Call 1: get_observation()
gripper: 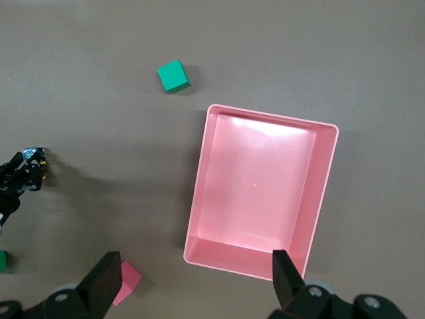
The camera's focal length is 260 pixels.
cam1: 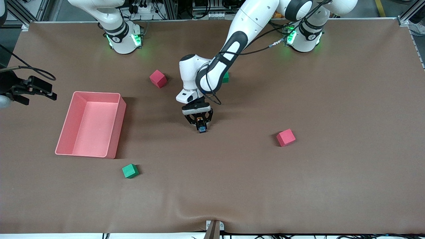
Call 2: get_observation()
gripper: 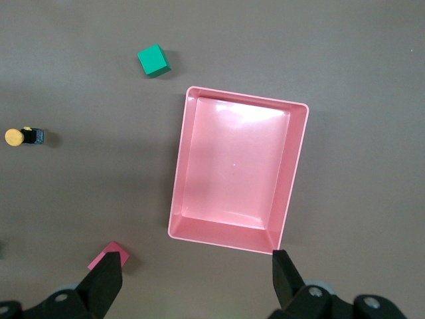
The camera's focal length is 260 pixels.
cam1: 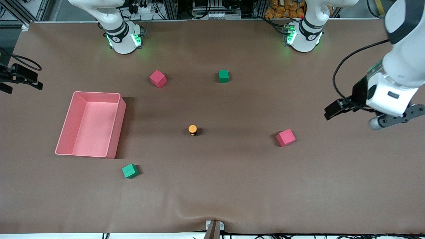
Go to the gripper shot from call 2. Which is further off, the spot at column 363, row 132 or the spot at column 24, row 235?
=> The spot at column 24, row 235.
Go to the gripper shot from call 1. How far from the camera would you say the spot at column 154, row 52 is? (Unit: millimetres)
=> 568 millimeters.
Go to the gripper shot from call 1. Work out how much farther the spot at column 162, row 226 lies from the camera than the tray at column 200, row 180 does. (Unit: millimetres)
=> 95 millimeters.
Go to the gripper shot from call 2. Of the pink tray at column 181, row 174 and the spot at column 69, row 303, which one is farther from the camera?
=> The pink tray at column 181, row 174.
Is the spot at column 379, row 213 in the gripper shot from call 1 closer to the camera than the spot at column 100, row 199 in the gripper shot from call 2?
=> Yes.
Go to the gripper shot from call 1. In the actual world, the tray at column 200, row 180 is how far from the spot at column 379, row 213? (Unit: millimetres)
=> 403 millimeters.
